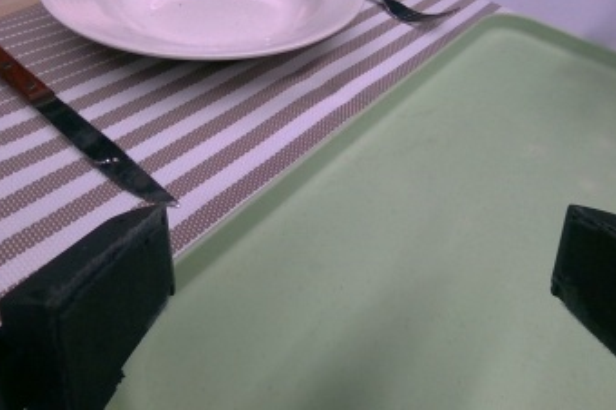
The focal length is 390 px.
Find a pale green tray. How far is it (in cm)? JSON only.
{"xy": [363, 300], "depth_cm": 16.3}
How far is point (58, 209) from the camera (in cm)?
17.9
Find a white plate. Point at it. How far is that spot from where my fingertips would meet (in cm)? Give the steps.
Where the fingertips would meet: pixel (361, 218), depth: about 11.4 cm
White plate: pixel (165, 15), depth: about 27.9 cm
Forward = object depth - fingertip depth = 27.9 - 11.4 = 16.5 cm
Right of the fingertips: about -12.6 cm
Down from the fingertips: about -13.4 cm
Distance = sqrt(forward^2 + right^2 + down^2) = sqrt(16.5^2 + (-12.6)^2 + (-13.4)^2) = 24.7 cm
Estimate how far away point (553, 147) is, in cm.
23.6
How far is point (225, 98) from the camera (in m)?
0.240
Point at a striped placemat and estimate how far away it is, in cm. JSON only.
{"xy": [216, 124], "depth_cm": 22.5}
